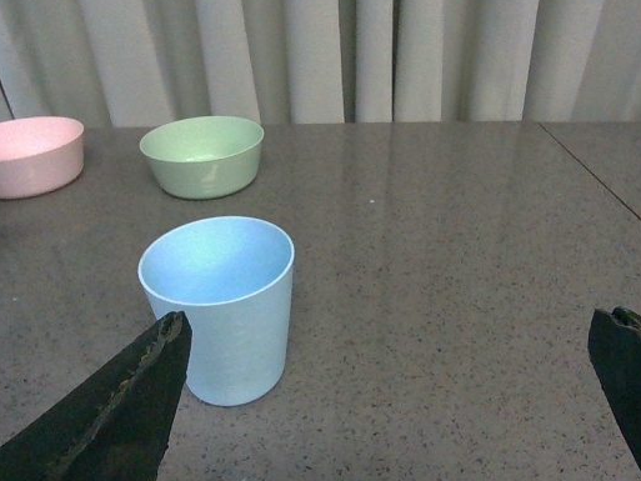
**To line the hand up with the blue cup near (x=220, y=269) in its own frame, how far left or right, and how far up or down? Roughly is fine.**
Left: 8 centimeters, down: 11 centimeters

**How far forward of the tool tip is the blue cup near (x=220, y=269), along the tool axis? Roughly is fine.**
16 centimeters

